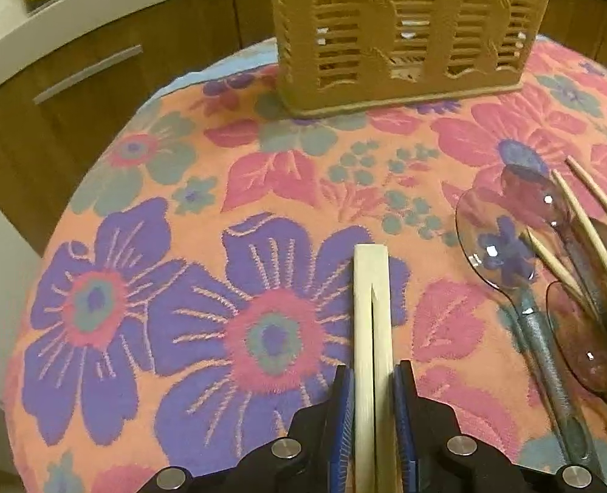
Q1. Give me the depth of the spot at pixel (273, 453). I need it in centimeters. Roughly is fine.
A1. Roughly 7 centimeters.

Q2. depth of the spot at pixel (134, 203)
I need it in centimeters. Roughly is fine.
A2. Roughly 20 centimeters.

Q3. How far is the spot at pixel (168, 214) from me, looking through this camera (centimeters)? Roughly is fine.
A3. Roughly 19 centimeters.

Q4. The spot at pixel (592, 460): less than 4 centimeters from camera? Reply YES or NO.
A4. NO.

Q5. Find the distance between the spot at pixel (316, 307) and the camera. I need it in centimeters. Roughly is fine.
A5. Roughly 15 centimeters.

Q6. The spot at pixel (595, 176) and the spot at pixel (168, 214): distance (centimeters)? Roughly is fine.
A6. Roughly 25 centimeters.

